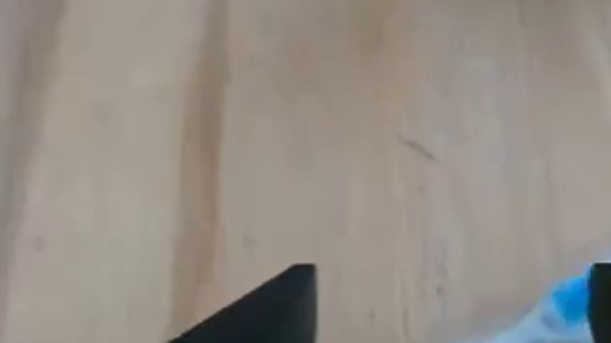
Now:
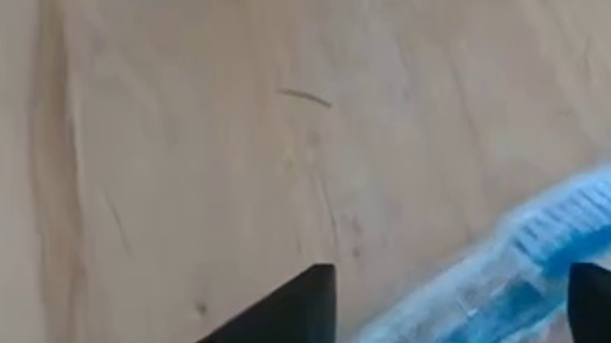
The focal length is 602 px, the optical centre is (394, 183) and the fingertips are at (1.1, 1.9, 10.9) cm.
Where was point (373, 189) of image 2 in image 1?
[463, 242]
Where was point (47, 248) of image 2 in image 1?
[182, 246]
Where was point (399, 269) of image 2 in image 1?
[474, 314]
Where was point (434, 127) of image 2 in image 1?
[521, 201]
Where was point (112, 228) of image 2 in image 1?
[241, 250]
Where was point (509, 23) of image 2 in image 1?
[596, 126]
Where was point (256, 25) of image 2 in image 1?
[386, 78]
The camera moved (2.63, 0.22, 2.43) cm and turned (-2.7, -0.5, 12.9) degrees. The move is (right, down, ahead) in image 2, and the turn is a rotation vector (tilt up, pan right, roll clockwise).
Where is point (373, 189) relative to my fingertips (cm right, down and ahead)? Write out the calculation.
Same point in image 1: (463, 242)
Lens distortion: small
With the camera's turn undone = (463, 242) rotated by (2.7, 0.5, -12.9) degrees = (476, 196)
Disparity in x = 476 - 373 = 103 px
Pixels from centre = 476 - 394 = 82 px
Depth = (focal length * move right - pixels from centre * move ahead) / disparity = (602 * 2.63 - 82 * 2.43) / 103 = (1583.26 - 199.26) / 103 = 1384 / 103 = 13.4 cm
Right of the camera = (x - centre x) * depth / focal length = (373 - 394) * 13.4 / 602 = -0.5 cm
Down from the camera = (y - centre y) * depth / focal length = (189 - 183) * 13.4 / 602 = 0.1 cm
From the fingertips = (right, down, depth) - fingertips = (-0.5, 0.1, 13.4) - (1.1, 1.9, 10.9) = (-1.6, -1.8, 2.5) cm
Between the fingers? no
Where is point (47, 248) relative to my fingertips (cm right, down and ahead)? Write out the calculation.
Same point in image 1: (182, 246)
Lens distortion: small
With the camera's turn undone = (182, 246) rotated by (2.7, 0.5, -12.9) degrees = (205, 262)
Disparity in x = 205 - 47 = 158 px
Pixels from centre = 205 - 394 = -189 px
Depth = (focal length * move right - pixels from centre * move ahead) / disparity = (602 * 2.63 - (-189) * 2.43) / 158 = (1583.26 - (-459.27)) / 158 = 2042.53 / 158 = 12.9 cm
Right of the camera = (x - centre x) * depth / focal length = (47 - 394) * 12.9 / 602 = -7.4 cm
Down from the camera = (y - centre y) * depth / focal length = (248 - 183) * 12.9 / 602 = 1.4 cm
From the fingertips = (right, down, depth) - fingertips = (-7.4, 1.4, 12.9) - (1.1, 1.9, 10.9) = (-8.5, -0.5, 2.0) cm
Between the fingers? no
